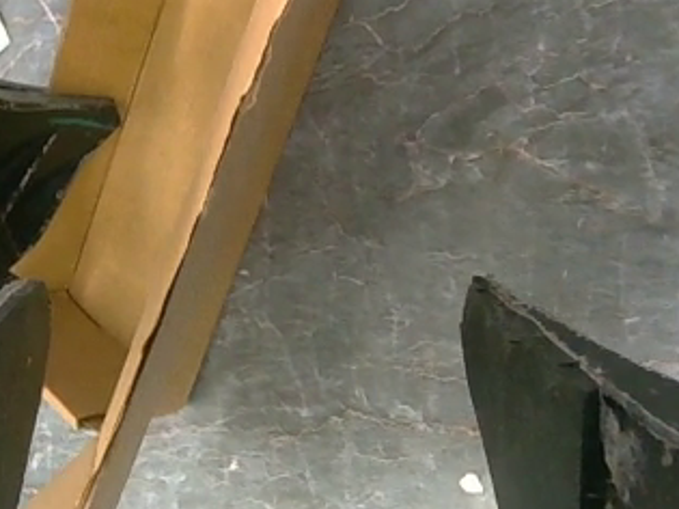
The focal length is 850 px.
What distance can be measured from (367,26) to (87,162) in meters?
0.14

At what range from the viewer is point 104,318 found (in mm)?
364

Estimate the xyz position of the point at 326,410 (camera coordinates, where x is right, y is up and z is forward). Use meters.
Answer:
(-0.005, -0.054, 0.301)

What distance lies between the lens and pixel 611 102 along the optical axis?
9.62 inches

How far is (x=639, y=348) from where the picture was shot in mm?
242

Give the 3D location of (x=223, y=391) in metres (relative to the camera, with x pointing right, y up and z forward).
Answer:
(-0.046, -0.053, 0.328)

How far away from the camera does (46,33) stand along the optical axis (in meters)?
0.39

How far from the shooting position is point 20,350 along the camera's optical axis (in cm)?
12.8

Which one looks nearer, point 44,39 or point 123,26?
point 123,26

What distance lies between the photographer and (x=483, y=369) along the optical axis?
139mm

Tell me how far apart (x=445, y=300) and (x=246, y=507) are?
0.381 feet

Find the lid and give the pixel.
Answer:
(227, 221)

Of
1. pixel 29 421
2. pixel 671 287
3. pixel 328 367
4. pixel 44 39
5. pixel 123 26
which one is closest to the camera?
pixel 29 421

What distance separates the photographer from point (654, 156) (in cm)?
23.8

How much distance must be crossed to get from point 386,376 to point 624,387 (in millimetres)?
191

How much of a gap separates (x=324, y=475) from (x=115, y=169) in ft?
0.52

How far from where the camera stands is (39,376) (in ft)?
0.46
